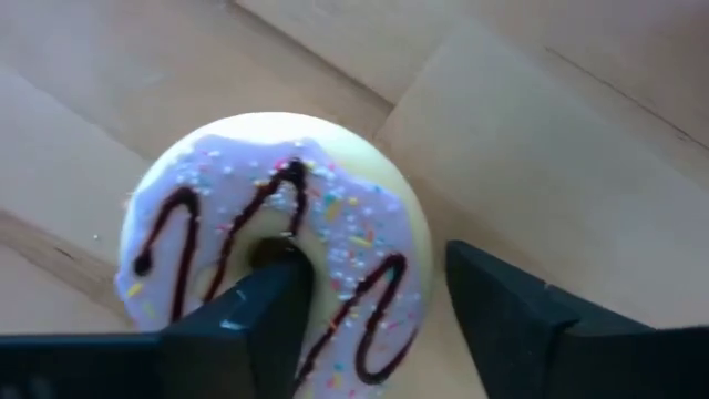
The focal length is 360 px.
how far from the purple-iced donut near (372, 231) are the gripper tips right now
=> 2.8 centimetres.
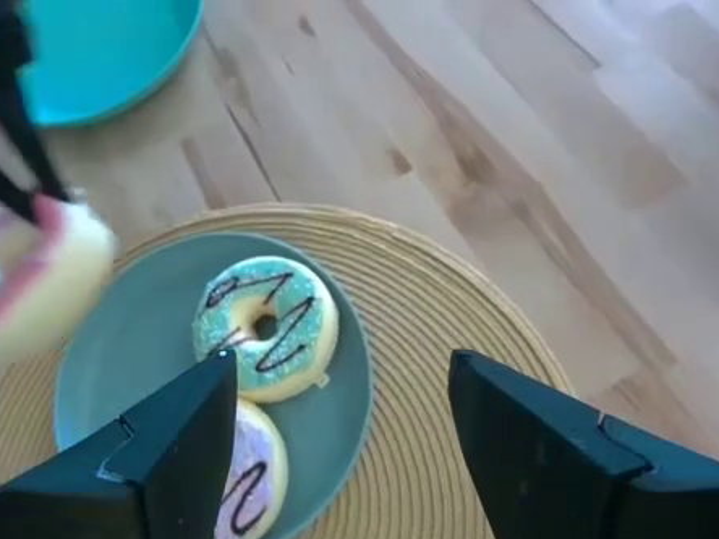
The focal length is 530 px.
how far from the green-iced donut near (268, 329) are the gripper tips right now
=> 19.8 centimetres.
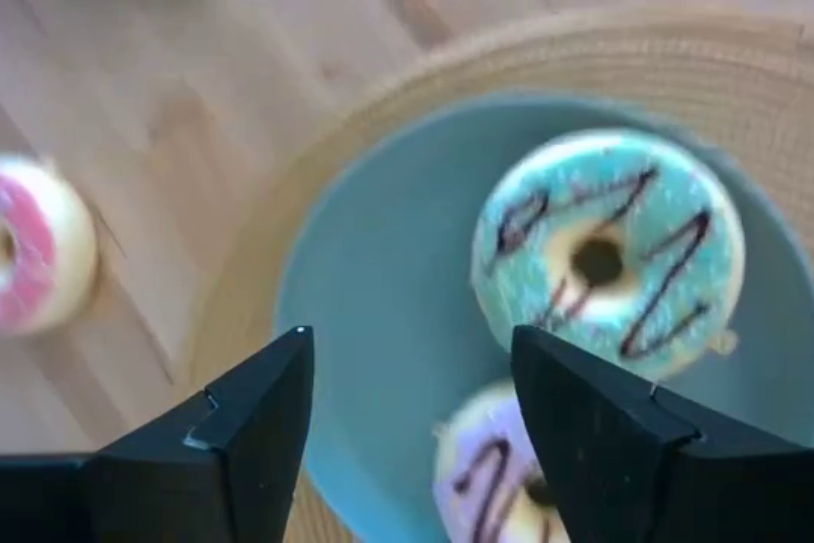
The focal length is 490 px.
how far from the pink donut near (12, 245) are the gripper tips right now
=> 21.7 centimetres.
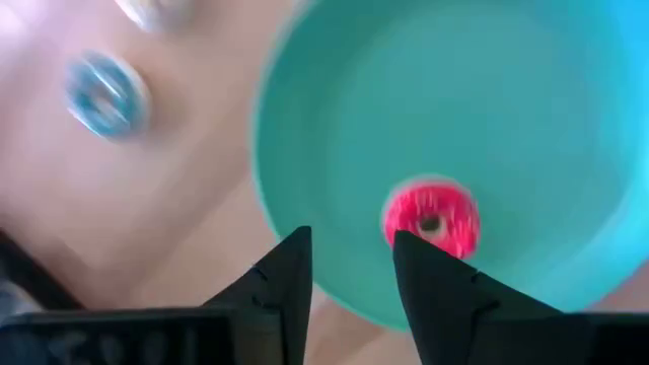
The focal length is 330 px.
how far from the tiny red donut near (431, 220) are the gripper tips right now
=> 8.8 centimetres.
